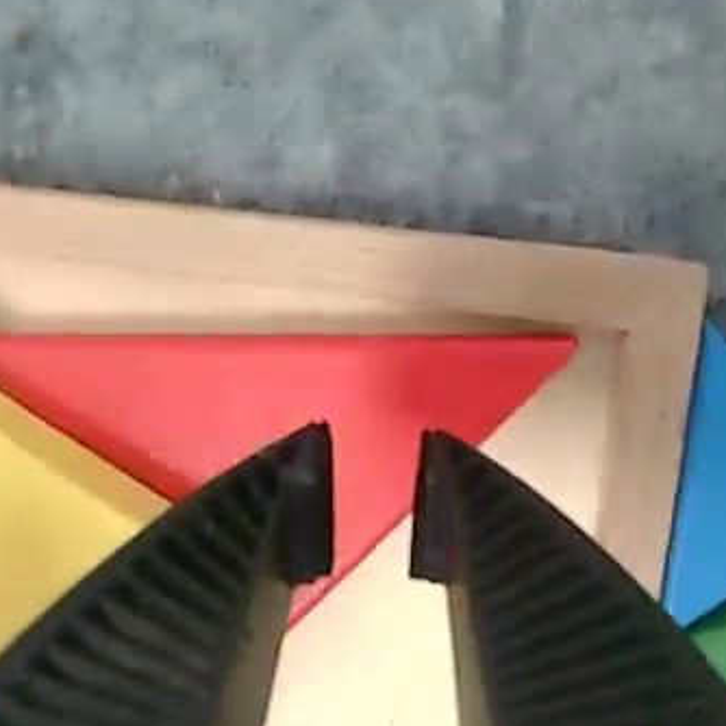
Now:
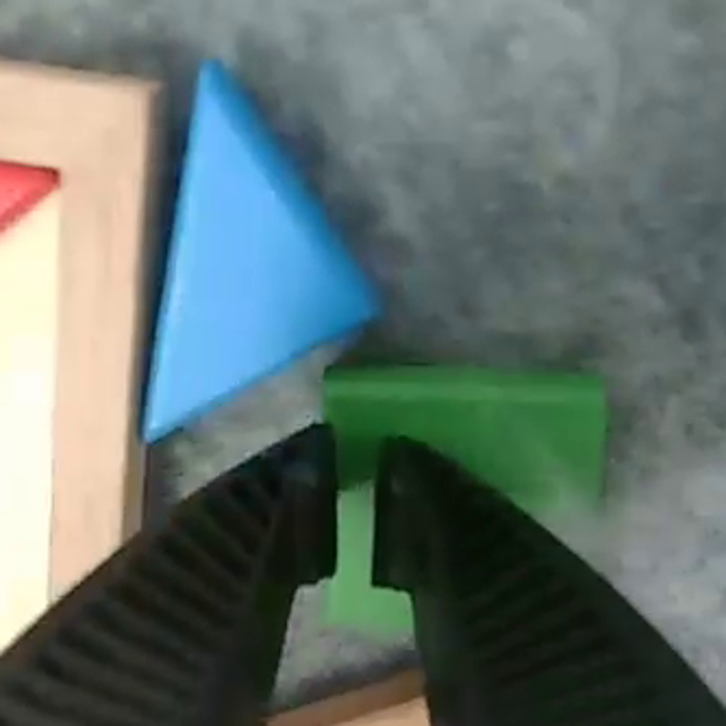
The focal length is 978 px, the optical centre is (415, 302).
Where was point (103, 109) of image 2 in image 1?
[665, 277]
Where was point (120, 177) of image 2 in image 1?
[675, 331]
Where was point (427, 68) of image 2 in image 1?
out of view
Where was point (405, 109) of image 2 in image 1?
out of view
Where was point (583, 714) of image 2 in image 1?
on the gripper
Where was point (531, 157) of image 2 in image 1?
out of view
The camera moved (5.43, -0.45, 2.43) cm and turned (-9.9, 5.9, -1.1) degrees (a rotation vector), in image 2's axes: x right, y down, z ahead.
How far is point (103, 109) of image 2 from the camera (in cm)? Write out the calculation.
In image 1: (665, 277)
Lens distortion: small
Corrected for the turn = (665, 277) rotated by (9.9, -5.9, 1.1) degrees = (566, 112)
Disparity in x = 566 - 103 = 463 px
Pixels from centre = 566 - 415 = 151 px
Depth = (focal length * move right - pixels from centre * move ahead) / disparity = (978 * 5.43 - 151 * 2.43) / 463 = (5310.54 - 366.93) / 463 = 4943.61 / 463 = 10.7 cm
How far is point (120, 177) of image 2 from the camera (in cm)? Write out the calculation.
In image 1: (675, 331)
Lens distortion: small
Corrected for the turn = (675, 331) rotated by (9.9, -5.9, 1.1) degrees = (572, 166)
Disparity in x = 572 - 120 = 452 px
Pixels from centre = 572 - 415 = 157 px
Depth = (focal length * move right - pixels from centre * move ahead) / disparity = (978 * 5.43 - 157 * 2.43) / 452 = (5310.54 - 381.51) / 452 = 4929.03 / 452 = 10.9 cm
